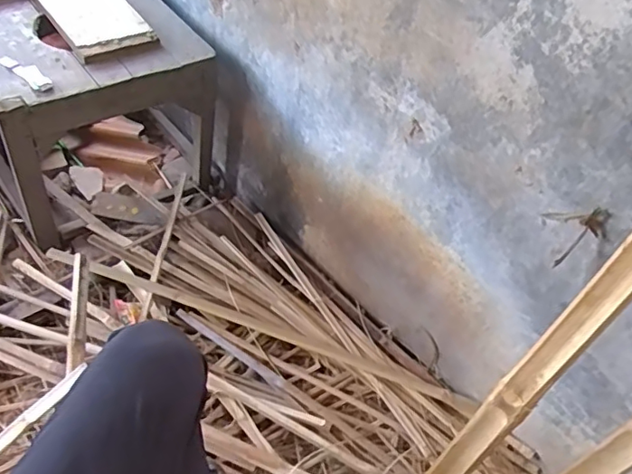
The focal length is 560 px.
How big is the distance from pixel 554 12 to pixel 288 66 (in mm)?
501

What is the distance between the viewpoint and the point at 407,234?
0.970m

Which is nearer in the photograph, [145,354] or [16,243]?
[145,354]

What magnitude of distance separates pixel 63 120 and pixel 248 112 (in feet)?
1.226

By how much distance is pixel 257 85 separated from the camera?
109.6 centimetres

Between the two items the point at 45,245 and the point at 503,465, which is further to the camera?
the point at 45,245

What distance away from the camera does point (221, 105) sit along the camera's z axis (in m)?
1.231

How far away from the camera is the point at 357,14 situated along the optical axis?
2.730 ft

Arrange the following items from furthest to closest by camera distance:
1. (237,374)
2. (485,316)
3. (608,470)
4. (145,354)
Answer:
1. (237,374)
2. (485,316)
3. (608,470)
4. (145,354)

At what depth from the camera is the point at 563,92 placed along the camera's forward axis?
0.656 m

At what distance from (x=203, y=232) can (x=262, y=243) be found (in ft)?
0.443

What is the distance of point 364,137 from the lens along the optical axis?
944mm

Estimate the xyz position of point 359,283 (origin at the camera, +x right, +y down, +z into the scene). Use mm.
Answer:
(87, 95, 1149)

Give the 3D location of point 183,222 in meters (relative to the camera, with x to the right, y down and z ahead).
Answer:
(-0.290, -0.033, 1.206)

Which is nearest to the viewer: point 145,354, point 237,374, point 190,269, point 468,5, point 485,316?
point 145,354

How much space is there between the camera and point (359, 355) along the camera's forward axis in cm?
107.2

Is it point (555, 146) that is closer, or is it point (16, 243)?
point (555, 146)

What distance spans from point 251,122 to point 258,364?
495 millimetres

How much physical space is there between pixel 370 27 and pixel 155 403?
60.5 centimetres

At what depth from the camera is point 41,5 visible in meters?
1.030

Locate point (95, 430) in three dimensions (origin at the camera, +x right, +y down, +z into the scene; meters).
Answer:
(-0.193, 0.169, 0.479)

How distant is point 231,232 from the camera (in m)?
1.244

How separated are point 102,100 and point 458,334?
29.61 inches
